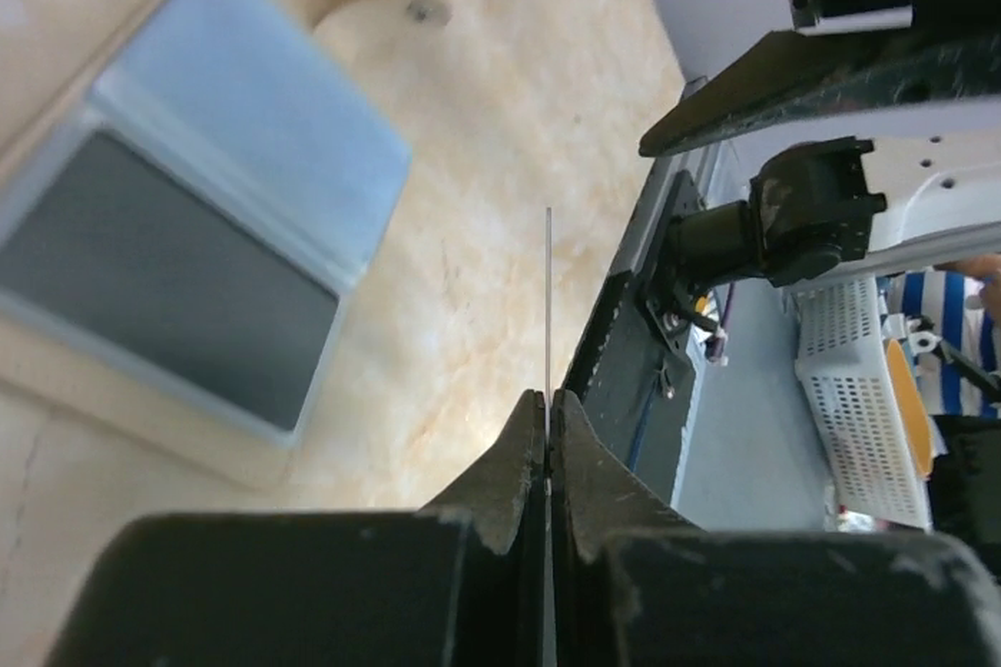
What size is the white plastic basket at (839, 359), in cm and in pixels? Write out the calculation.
True size ≈ 32.8 cm
Edge pixels: (827, 288), (882, 519)
Size in the image = √((882 − 827)² + (519 − 288)²) = 237 px
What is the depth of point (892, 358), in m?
0.814
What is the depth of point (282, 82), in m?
0.211
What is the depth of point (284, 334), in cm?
19.5
